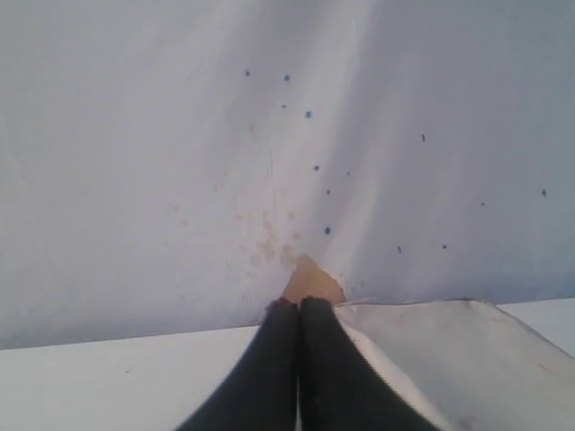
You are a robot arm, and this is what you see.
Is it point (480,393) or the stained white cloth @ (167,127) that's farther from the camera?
The stained white cloth @ (167,127).

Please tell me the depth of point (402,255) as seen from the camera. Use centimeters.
Roughly 82.0 centimeters.

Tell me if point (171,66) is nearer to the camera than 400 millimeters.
No.

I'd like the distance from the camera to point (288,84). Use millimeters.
Roughly 737 millimeters.

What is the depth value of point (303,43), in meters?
Roughly 0.718 meters.

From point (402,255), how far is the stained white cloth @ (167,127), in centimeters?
Roughly 42.3 centimeters.

